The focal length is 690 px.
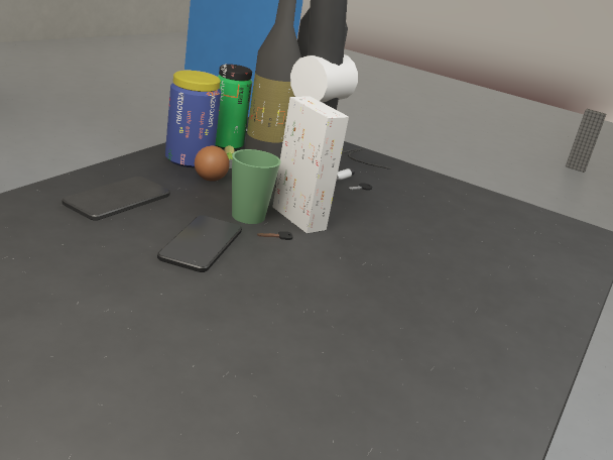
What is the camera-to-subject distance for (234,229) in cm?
96.9

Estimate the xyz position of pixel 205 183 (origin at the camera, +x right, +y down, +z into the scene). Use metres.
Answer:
(-0.164, -0.076, 1.119)

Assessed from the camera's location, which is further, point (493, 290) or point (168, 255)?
point (493, 290)

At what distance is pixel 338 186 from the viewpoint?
120.4 cm

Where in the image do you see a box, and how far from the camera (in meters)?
(310, 162), 0.984 meters

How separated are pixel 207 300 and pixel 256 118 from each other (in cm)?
49.3

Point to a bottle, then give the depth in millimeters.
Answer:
(274, 79), 1179 millimeters

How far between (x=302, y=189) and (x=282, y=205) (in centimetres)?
6.0

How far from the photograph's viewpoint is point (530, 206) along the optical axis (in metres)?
1.27

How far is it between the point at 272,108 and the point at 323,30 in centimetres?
21.5

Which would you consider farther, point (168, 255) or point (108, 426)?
point (168, 255)

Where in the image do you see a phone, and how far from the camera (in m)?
[200, 243], 0.915 m

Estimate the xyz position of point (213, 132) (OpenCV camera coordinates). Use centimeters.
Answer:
(-15.6, -16.3, 115.9)

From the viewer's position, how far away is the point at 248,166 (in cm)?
96.3

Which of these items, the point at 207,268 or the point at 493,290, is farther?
the point at 493,290

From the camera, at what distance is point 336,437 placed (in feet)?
2.10

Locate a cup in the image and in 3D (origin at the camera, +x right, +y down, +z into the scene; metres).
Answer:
[252, 184], at (-0.076, -0.065, 0.977)

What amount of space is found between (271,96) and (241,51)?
1.16 meters

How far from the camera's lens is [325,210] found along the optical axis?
1.01 meters

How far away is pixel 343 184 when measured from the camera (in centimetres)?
121.6

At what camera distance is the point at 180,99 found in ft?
3.66
